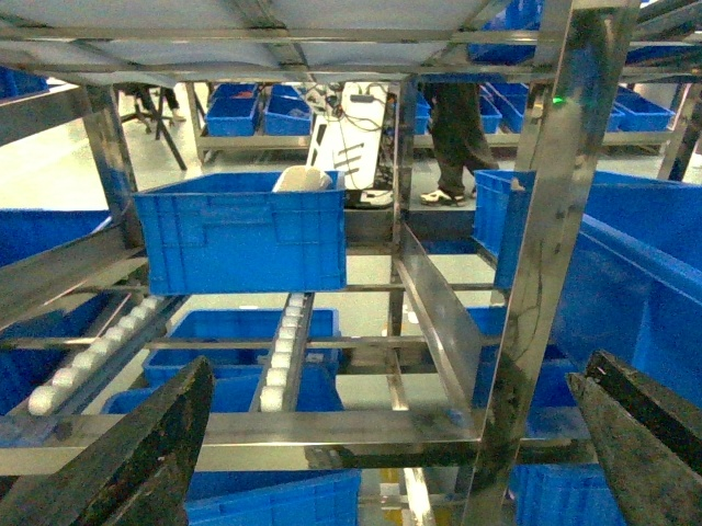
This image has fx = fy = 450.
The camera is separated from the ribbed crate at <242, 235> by 67.6 cm.
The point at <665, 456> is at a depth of 7.7 cm.
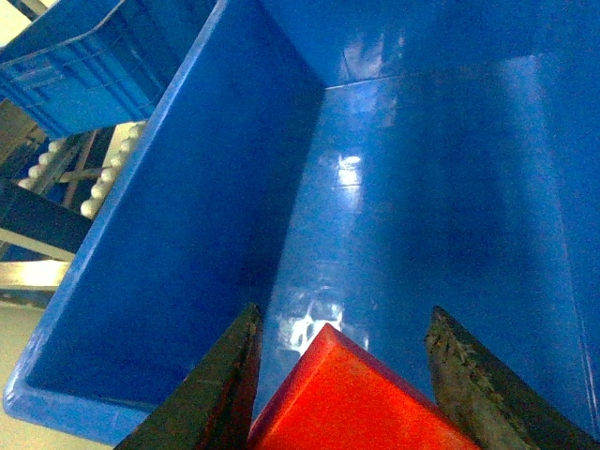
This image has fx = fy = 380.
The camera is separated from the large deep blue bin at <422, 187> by 40.4 cm.
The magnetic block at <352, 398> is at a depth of 7.2 cm.
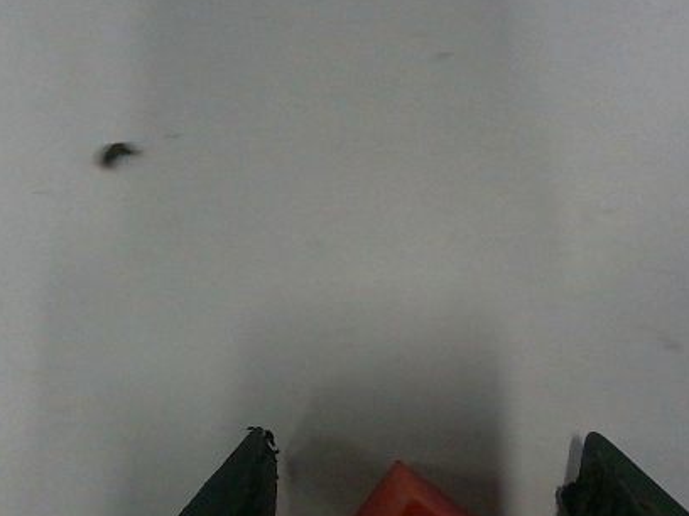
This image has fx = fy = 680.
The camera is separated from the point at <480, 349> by 10.6 cm.
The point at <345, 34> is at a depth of 12.0 cm.
